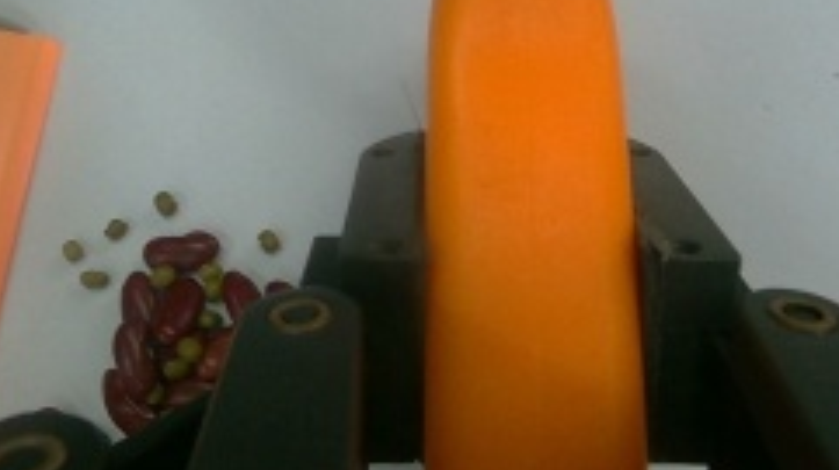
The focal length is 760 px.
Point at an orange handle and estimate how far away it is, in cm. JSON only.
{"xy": [534, 374], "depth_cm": 7.6}
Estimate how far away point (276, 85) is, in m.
0.171
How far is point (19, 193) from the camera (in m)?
0.162
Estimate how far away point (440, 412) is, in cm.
7.6
